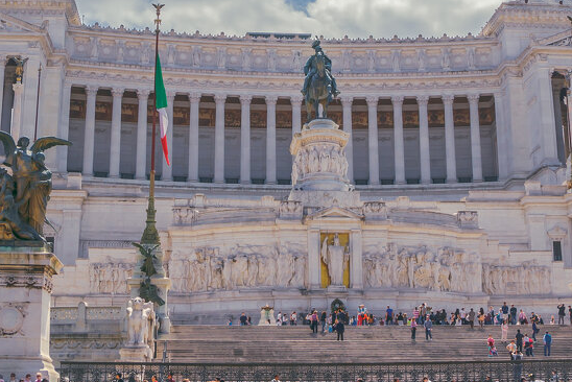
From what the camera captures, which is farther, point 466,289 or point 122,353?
point 466,289

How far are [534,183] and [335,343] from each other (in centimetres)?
3971

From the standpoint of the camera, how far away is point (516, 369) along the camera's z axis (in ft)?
108

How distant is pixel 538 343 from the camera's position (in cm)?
4429

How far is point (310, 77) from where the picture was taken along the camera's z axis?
66.8 m

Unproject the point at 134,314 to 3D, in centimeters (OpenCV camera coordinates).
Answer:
(-568, 460, 3967)

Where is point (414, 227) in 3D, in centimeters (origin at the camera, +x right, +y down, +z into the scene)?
(737, 204, 5974)

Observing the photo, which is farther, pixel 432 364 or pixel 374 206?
pixel 374 206

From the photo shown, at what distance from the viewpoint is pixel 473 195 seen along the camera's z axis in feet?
246

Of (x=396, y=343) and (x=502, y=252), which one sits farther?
(x=502, y=252)

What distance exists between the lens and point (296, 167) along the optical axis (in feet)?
220

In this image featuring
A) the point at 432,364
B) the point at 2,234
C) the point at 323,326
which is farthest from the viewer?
the point at 323,326

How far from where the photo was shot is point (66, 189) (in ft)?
243

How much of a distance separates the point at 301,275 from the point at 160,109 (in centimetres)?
1280

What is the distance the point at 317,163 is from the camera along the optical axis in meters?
65.8

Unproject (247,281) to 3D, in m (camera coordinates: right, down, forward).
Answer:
(-2.06, 4.88, 57.41)

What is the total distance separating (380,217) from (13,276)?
34.6m

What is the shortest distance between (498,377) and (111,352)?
1500 centimetres

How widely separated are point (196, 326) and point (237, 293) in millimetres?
8871

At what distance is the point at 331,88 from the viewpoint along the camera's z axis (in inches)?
2653

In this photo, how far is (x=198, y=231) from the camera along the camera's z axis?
59913 millimetres

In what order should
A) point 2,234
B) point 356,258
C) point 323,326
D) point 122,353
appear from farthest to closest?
point 356,258 > point 323,326 > point 122,353 > point 2,234

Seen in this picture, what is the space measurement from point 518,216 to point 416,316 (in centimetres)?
2633
